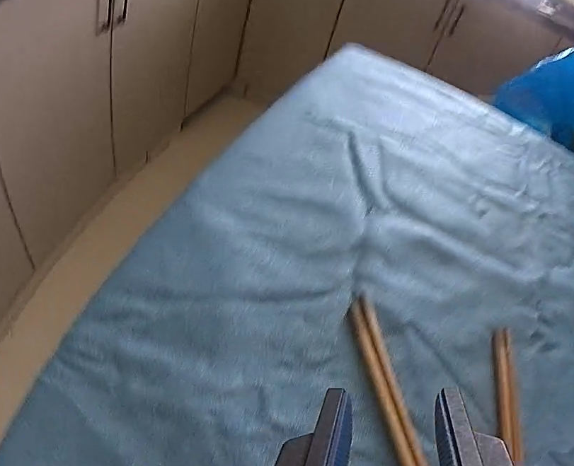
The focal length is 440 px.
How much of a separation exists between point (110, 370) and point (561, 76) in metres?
0.863

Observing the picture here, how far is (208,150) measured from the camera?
1.547 metres

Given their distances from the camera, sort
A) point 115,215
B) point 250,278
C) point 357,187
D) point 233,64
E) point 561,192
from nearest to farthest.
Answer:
1. point 250,278
2. point 357,187
3. point 561,192
4. point 115,215
5. point 233,64

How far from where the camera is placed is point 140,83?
118.6cm

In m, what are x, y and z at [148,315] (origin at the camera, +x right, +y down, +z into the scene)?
(-0.089, 0.048, 0.262)

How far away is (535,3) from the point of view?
3.953 feet

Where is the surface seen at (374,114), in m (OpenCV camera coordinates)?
(0.095, -0.137, 0.480)

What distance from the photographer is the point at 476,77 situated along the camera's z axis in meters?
1.376

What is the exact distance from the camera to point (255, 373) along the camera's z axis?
0.248m

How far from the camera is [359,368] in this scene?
26.3cm

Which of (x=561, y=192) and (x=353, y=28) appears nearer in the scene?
(x=561, y=192)

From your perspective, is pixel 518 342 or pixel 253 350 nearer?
pixel 253 350

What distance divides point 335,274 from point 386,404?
10.3 centimetres

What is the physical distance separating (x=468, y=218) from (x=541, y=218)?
10.9 centimetres

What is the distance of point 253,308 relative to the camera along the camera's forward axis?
27.9cm

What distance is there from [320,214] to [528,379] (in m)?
0.209

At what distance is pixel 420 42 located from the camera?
54.65 inches

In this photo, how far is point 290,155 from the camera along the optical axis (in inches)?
15.62

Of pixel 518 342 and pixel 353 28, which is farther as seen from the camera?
pixel 353 28

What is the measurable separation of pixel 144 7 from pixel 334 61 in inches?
28.93

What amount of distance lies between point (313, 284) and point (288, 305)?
1.02 inches

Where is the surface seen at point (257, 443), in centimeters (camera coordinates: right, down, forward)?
(-2.0, 11.4, 21.9)

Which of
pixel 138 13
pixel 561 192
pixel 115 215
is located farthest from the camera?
pixel 115 215
